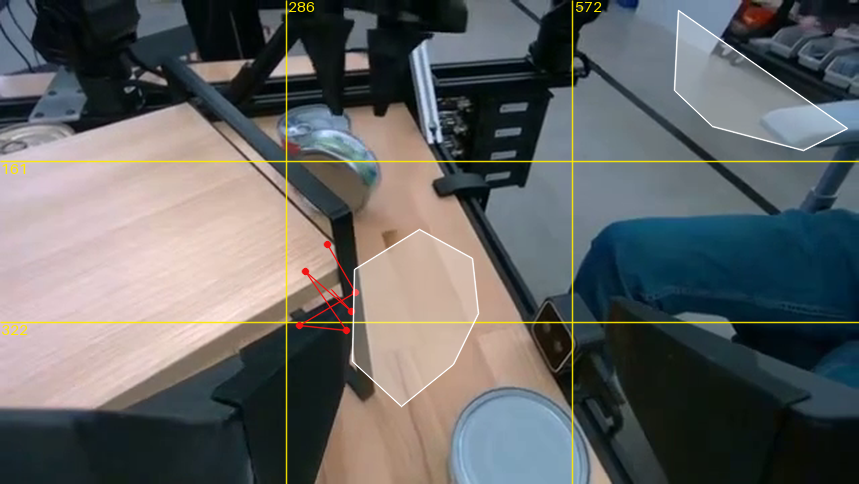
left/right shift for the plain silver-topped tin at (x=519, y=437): 2in right
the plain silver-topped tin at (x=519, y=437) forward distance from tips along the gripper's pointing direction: 5in
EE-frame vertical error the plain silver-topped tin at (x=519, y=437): 6in down
